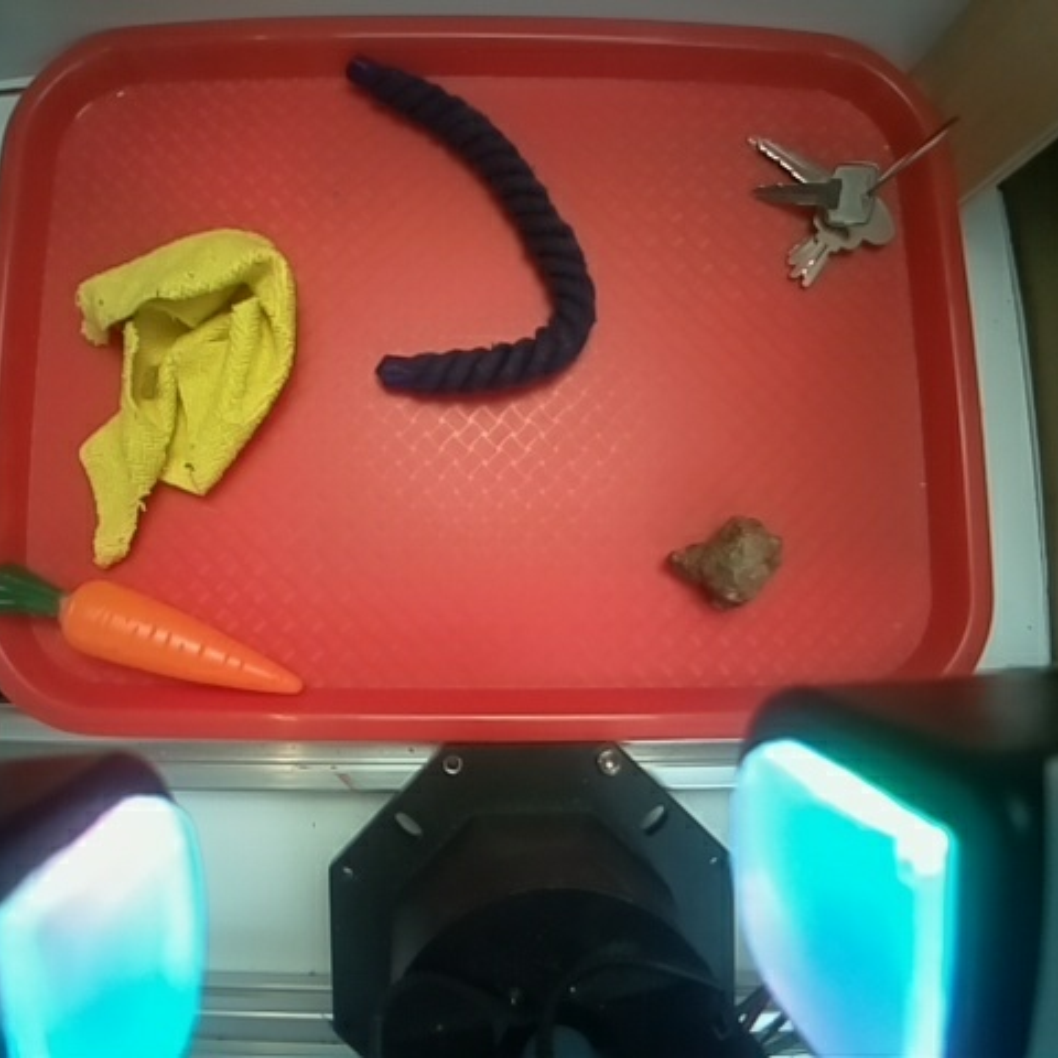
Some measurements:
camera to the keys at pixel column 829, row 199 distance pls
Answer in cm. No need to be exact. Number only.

30

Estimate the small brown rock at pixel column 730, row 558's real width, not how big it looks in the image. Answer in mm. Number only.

30

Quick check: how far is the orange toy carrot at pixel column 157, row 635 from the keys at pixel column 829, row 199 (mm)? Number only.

334

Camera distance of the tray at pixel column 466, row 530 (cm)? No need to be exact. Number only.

30

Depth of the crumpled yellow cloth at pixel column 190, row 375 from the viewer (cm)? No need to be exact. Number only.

30

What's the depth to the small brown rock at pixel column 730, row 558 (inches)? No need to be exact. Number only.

11

